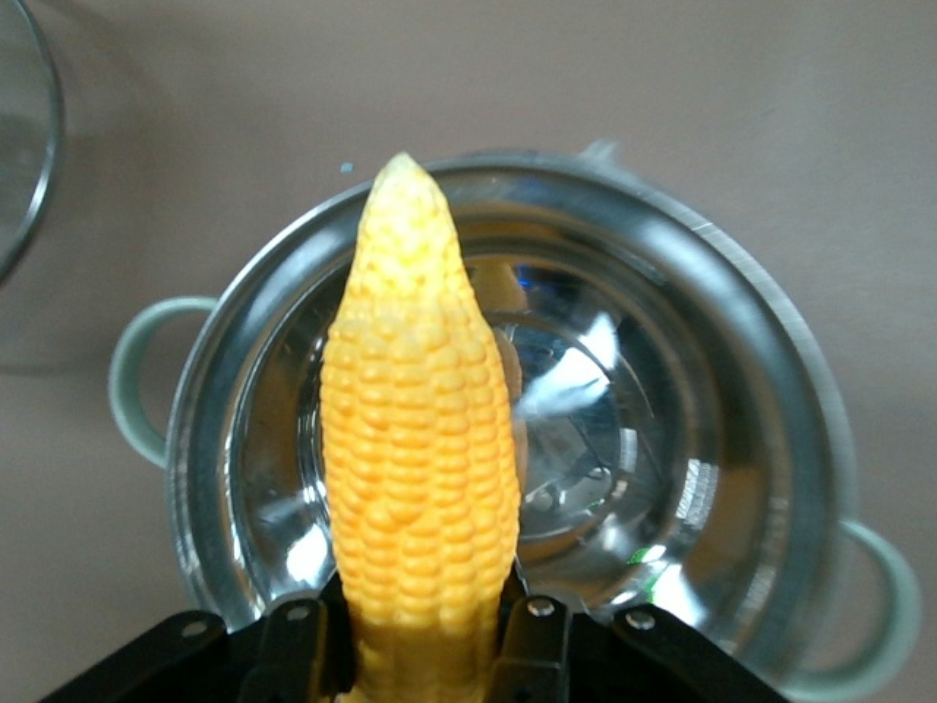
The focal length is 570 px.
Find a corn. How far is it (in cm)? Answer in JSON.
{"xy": [417, 445], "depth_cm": 11.8}
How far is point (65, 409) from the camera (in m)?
0.36
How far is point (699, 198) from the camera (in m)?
0.31
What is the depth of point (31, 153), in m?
0.35
